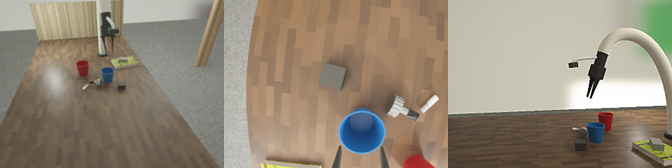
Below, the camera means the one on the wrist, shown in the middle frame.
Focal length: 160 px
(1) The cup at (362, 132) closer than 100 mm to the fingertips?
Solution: nope
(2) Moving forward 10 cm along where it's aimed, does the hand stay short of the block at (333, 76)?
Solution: yep
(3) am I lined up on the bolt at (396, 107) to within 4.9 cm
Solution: nope
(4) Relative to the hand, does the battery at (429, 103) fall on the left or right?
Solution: Hmm, right.
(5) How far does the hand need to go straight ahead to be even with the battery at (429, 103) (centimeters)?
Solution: 19 cm more.
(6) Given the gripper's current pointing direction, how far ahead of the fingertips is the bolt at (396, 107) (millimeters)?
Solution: Around 161 mm to go.
